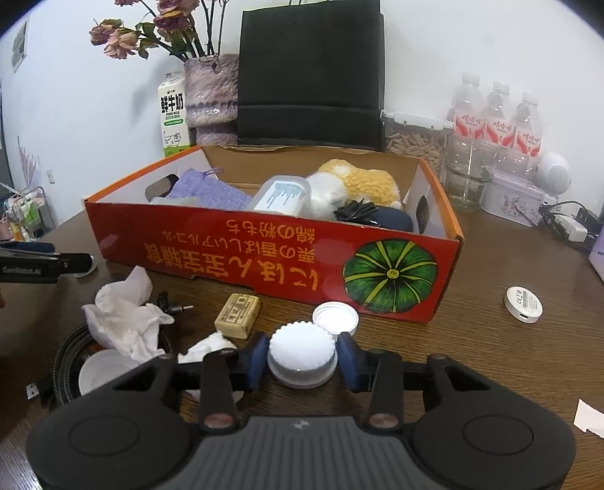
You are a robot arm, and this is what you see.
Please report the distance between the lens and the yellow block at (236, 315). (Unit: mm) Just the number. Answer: 181
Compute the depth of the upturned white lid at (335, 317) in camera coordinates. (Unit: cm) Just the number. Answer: 18.2
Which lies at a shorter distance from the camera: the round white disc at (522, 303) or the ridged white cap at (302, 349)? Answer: ridged white cap
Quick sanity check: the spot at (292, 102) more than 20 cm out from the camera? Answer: Yes
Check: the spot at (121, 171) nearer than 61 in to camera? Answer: Yes
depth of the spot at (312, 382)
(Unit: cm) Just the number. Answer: 13.6
